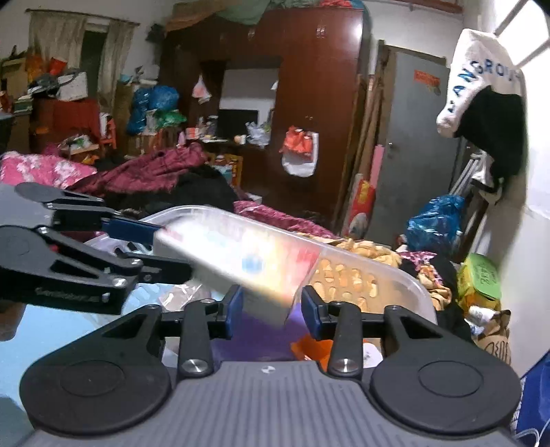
the spot at (428, 331) z distance from camera: 0.2 ft.
lens-to-spot at (137, 146) distance: 8.8 ft.
the spot at (152, 110) z distance from camera: 8.4 ft.
